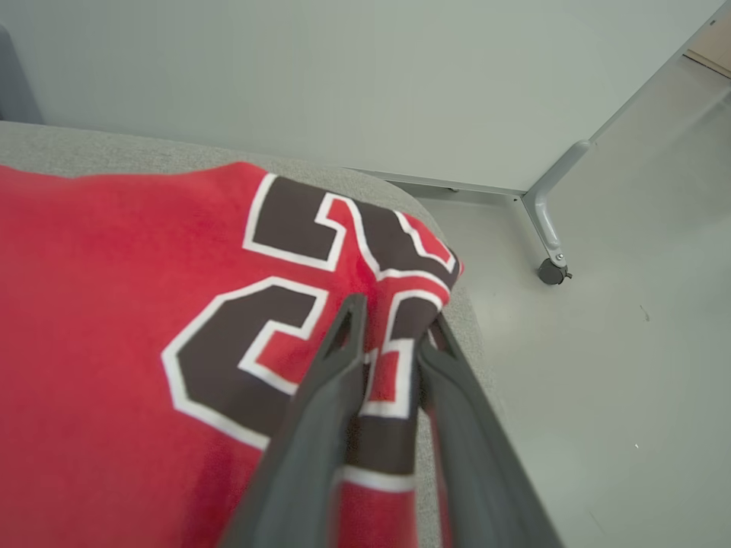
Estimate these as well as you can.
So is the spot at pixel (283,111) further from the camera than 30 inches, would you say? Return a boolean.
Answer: False
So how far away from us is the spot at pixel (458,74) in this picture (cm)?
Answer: 56.2 centimetres
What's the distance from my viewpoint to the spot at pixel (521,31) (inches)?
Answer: 20.3 inches
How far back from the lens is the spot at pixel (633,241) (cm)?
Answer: 109.1 centimetres
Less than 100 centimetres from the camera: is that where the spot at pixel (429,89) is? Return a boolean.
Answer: True
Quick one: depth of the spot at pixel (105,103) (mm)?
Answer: 499 millimetres
